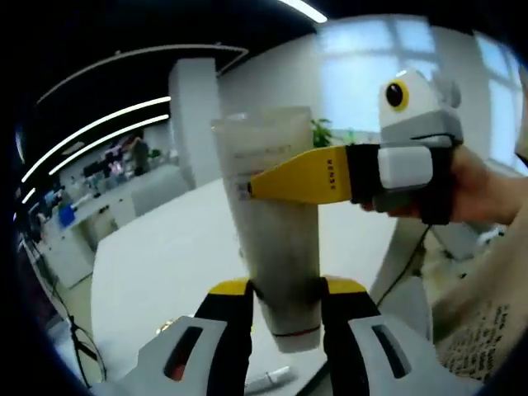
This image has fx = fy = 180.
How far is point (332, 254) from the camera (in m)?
0.473
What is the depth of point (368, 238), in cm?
50.4
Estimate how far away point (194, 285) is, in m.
0.411
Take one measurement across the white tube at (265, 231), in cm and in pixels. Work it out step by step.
Real size ≈ 4.2 cm
Edge pixels: (238, 235), (317, 226)
Apparent size = √((317 − 238)² + (235 − 226)²) = 80 px
